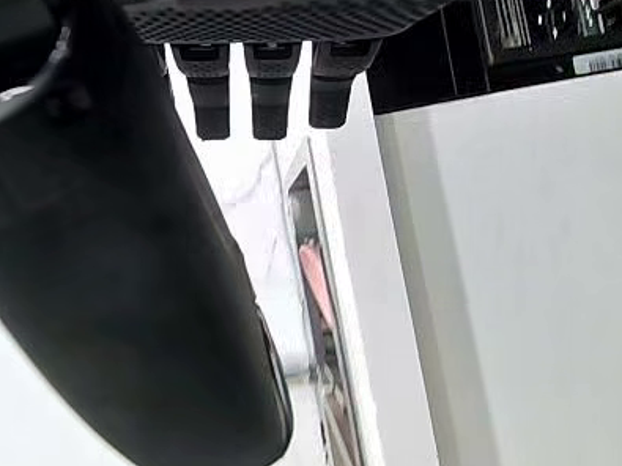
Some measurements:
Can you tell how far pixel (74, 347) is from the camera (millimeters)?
60 millimeters

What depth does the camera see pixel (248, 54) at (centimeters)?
14 centimeters

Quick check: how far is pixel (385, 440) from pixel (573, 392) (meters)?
0.15 meters

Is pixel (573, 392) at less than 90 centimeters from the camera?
yes

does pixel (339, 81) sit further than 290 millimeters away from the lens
no

